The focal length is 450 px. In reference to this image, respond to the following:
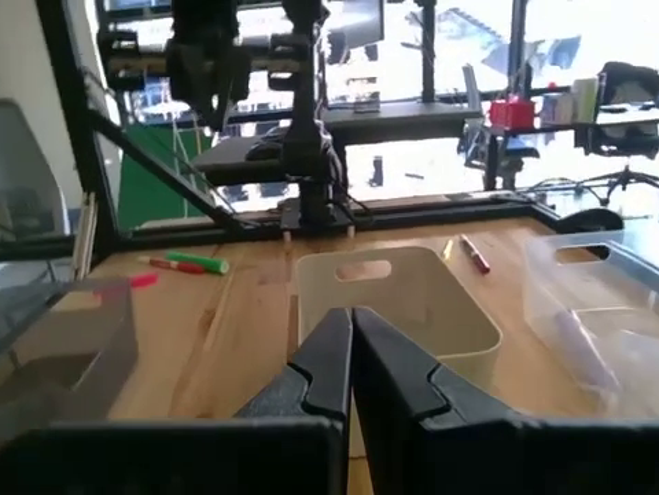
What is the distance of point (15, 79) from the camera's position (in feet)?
9.266

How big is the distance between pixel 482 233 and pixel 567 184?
3.113 meters

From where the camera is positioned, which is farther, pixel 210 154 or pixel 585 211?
pixel 210 154

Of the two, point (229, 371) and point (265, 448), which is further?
point (229, 371)

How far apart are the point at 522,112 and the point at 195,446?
10.466ft

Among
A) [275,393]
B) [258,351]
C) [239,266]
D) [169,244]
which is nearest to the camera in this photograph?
[275,393]

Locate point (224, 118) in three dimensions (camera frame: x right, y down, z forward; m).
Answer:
(-0.090, -0.110, 0.377)

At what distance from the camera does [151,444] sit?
0.034m

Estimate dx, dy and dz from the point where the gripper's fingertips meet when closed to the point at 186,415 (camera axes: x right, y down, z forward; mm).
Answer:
(-124, 119, 250)

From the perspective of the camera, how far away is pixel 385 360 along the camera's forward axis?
0.077m

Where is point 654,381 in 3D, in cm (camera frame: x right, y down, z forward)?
(20.7, 8.6, 29.1)

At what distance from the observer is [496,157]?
3096 millimetres

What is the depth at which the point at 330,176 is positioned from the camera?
28.66 inches

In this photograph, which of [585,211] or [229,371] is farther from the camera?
[585,211]

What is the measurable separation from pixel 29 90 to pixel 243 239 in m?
3.002

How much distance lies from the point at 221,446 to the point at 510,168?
351.0cm

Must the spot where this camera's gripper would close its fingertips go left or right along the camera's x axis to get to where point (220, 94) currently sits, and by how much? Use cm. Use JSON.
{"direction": "left", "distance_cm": 10.1}

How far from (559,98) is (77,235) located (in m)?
3.129

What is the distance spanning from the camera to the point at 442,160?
3.288 metres

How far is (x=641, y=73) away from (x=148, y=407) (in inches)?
145.41

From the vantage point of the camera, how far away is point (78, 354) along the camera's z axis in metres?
0.448

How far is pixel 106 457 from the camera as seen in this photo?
0.112 ft

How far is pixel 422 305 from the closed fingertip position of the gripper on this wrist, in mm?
364

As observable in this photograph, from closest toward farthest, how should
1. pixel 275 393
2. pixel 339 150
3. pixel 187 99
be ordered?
pixel 275 393 → pixel 187 99 → pixel 339 150

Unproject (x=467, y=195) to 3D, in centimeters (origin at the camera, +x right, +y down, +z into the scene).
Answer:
(26.4, -9.9, 86.6)

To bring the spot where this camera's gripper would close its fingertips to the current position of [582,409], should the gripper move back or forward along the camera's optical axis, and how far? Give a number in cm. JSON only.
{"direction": "forward", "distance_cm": 22.8}

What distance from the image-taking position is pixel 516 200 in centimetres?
80.6
